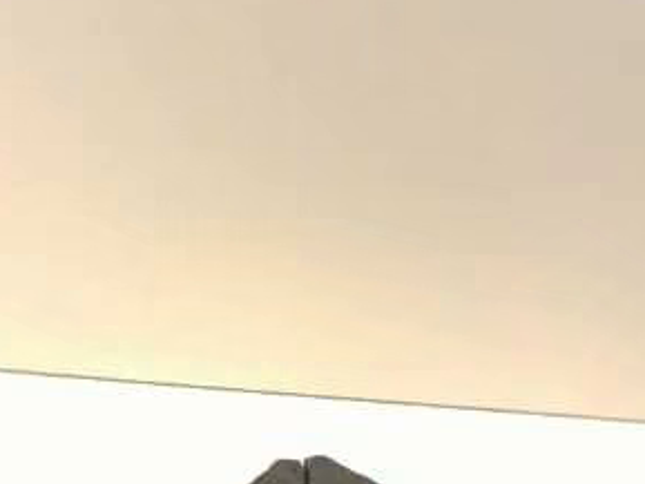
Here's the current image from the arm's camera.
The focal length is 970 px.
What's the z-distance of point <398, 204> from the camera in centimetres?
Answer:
About 63.2 centimeters
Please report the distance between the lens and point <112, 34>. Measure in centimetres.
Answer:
About 55.3 centimeters
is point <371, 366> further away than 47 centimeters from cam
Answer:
Yes
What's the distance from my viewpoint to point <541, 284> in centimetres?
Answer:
About 68.1 centimeters
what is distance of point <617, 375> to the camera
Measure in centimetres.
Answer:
About 73.0 centimeters
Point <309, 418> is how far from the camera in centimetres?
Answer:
About 66.0 centimeters
